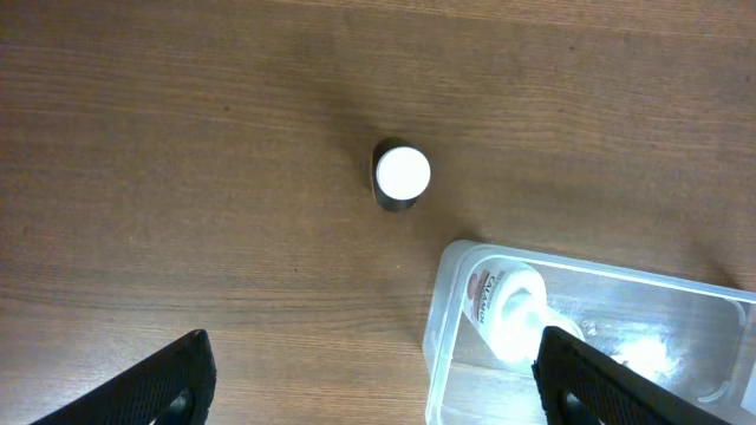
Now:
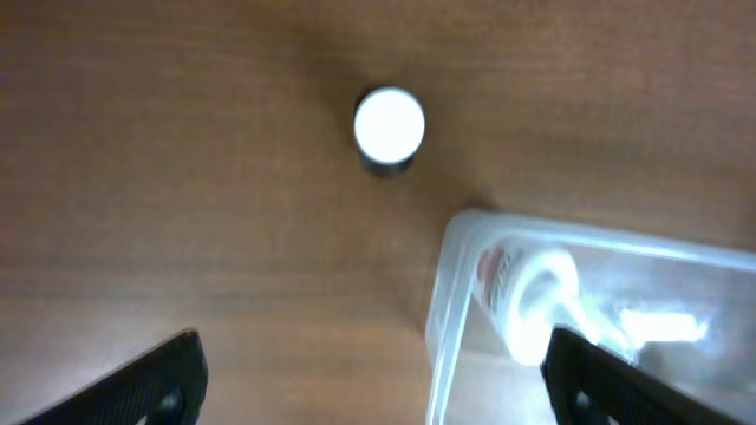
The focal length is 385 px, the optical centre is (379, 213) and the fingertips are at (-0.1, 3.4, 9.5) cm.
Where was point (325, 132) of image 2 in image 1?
[343, 173]
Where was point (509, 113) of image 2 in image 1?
[494, 162]
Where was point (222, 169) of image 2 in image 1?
[254, 200]
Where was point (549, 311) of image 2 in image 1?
[525, 319]
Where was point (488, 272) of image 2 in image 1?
[476, 290]
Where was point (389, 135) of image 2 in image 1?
[403, 177]
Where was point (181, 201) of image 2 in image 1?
[216, 225]
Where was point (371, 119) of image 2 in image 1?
[392, 168]
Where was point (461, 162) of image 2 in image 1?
[455, 200]
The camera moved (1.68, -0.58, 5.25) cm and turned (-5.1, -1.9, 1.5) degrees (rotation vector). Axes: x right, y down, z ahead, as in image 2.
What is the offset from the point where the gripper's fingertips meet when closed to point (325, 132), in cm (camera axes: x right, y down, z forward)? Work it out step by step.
Same point in image 1: (343, 173)
Lens distortion: small
Without the rotation = (343, 173) rotated by (5.1, 1.9, -1.5) degrees = (354, 139)
Shift in x = 354 - 325 = 29 px
Pixels from centre = 354 - 379 = -25 px
Depth = (focal length · move right - pixels from centre · move ahead) / shift = (385 · 1.68 - (-25) · 5.25) / 29 = (646.8 - (-131.25)) / 29 = 778.05 / 29 = 26.8 cm
Right of the camera = (x - centre x) · depth / focal length = (325 - 379) · 26.8 / 385 = -3.8 cm
Down from the camera = (y - centre y) · depth / focal length = (132 - 213) · 26.8 / 385 = -5.6 cm
From the fingertips = (right, down, depth) - fingertips = (-3.8, -5.6, 26.8) - (-0.1, 3.4, 9.5) = (-3.7, -9.0, 17.3) cm
Would the fingertips close on that exact spot? no
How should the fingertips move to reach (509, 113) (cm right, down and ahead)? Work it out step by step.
Same point in image 1: (494, 162)
Lens distortion: small, but the point shifts too little to triangulate reliably
Estimated depth ≈ 27.1 cm
Right of the camera = (x - centre x) · depth / focal length = (509 - 379) · 27.1 / 385 = 9.2 cm
Down from the camera = (y - centre y) · depth / focal length = (113 - 213) · 27.1 / 385 = -7.0 cm
From the fingertips = (right, down, depth) - fingertips = (9.2, -7.0, 27.1) - (-0.1, 3.4, 9.5) = (9.3, -10.4, 17.6) cm
Would the fingertips close on that exact spot? no
